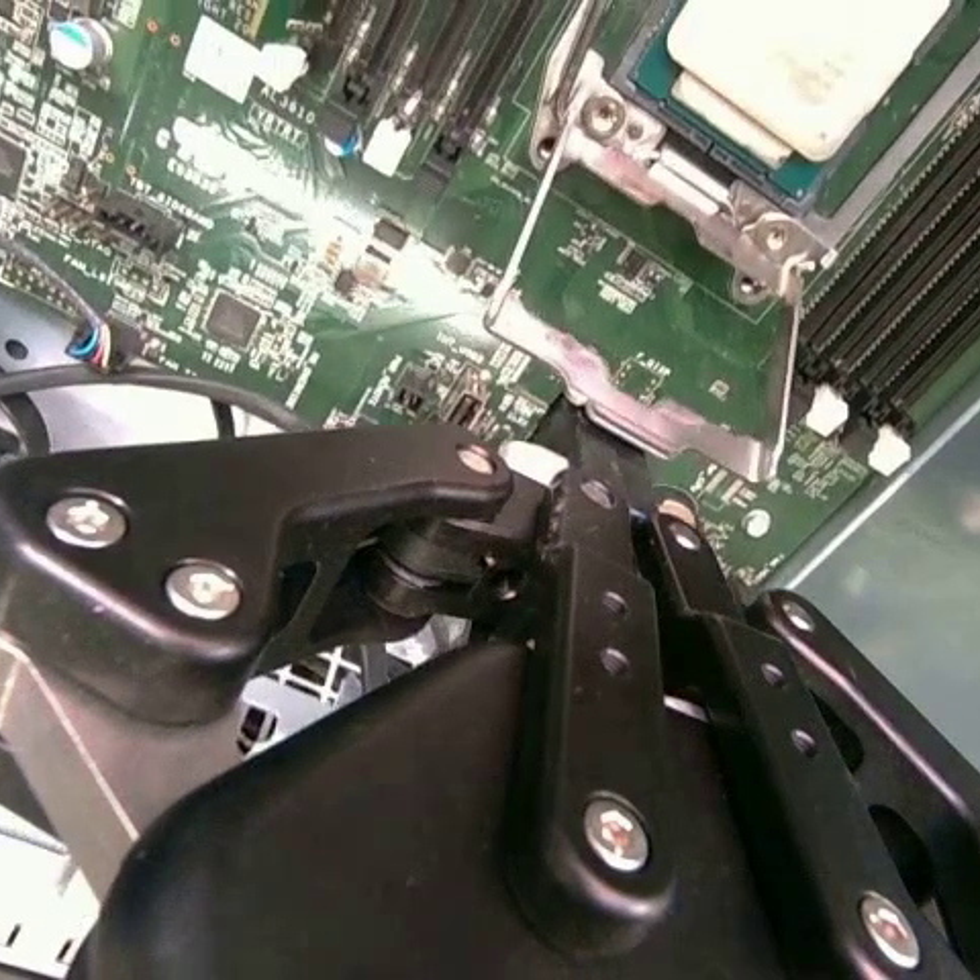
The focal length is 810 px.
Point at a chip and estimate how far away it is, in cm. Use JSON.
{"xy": [231, 321], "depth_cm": 19.6}
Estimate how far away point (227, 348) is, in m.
0.20
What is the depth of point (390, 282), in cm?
19.0
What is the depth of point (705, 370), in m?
0.20
